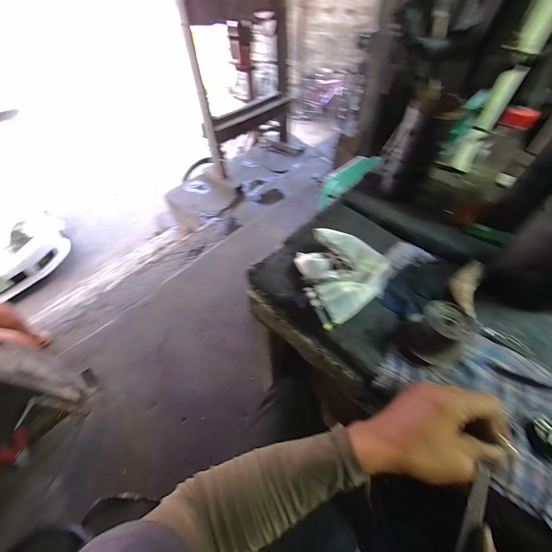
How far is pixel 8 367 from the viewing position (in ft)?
2.695

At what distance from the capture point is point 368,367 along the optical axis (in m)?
0.330

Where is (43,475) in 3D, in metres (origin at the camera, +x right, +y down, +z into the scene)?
(-0.891, 0.763, 0.926)

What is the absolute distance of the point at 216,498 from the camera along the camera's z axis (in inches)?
10.02

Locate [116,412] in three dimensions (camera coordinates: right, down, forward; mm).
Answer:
(-712, 611, 1080)

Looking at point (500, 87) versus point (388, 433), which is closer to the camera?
point (388, 433)

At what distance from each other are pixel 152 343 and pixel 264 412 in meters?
0.996

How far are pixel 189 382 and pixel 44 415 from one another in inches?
21.72

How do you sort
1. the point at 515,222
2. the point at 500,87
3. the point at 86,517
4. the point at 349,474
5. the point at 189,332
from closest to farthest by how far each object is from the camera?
1. the point at 349,474
2. the point at 515,222
3. the point at 500,87
4. the point at 86,517
5. the point at 189,332

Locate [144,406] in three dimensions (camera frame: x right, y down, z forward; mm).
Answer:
(-596, 594, 1095)

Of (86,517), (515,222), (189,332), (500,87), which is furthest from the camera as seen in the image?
(189,332)

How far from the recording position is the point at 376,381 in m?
0.321

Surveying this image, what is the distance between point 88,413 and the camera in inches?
42.37

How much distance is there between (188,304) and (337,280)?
123.1 centimetres

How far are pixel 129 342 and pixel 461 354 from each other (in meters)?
1.431

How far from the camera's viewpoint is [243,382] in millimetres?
1133

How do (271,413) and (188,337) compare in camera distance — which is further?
(188,337)

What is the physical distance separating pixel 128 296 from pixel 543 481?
6.829 ft

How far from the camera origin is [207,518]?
9.65 inches

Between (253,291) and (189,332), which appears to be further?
(189,332)

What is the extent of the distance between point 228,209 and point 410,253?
2241 millimetres

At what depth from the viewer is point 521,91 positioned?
439mm

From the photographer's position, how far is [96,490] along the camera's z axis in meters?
0.917
